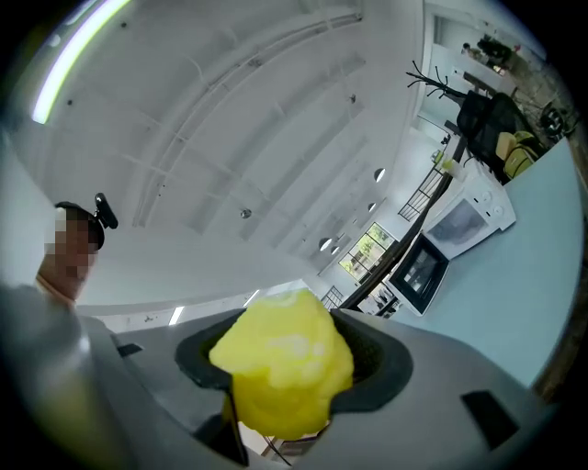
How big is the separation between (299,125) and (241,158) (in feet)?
4.704

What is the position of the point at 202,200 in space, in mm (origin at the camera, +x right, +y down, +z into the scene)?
(-1628, -671, 2174)

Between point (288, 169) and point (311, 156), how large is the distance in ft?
2.673

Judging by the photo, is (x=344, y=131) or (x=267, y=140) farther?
(x=344, y=131)

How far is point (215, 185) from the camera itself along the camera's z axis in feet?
7.161

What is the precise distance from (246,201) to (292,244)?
3.006m

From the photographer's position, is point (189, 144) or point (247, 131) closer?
point (189, 144)

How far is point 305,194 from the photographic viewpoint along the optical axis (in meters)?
4.173

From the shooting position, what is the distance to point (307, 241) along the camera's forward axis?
597.3 centimetres

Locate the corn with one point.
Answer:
[284,368]

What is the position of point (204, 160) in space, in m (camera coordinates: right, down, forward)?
(-1.370, -1.196, 1.747)

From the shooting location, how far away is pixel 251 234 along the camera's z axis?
3791 millimetres

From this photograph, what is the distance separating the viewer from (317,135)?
9.662 ft

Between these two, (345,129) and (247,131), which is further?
(345,129)

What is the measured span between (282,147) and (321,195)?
2.363m

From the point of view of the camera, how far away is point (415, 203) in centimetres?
467.6

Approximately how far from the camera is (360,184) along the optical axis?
561.9 cm

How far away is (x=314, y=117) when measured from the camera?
2521 mm
